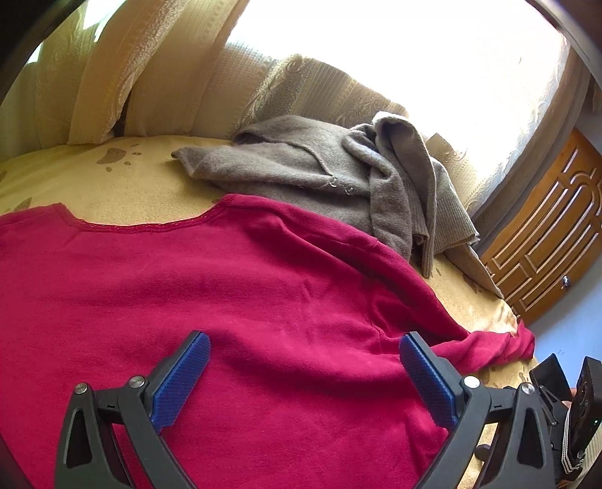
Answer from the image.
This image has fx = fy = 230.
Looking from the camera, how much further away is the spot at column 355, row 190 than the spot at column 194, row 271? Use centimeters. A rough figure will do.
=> 8
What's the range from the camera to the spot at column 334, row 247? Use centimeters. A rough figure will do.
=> 18
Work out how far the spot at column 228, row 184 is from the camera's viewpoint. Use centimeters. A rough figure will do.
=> 20
